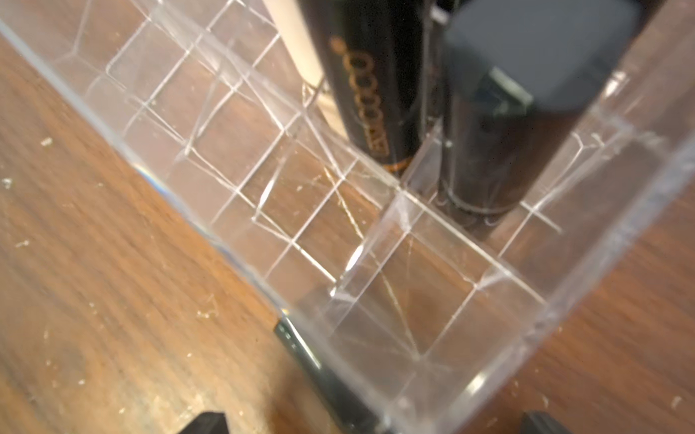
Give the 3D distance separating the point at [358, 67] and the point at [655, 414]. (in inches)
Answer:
Approx. 4.8 in.
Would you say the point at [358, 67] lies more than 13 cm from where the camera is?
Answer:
No.
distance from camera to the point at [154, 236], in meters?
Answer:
Approx. 0.138 m.
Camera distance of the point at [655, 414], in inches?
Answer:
Approx. 3.7 in.
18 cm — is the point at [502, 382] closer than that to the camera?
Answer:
Yes.
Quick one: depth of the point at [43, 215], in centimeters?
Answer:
Approx. 15.0 cm.
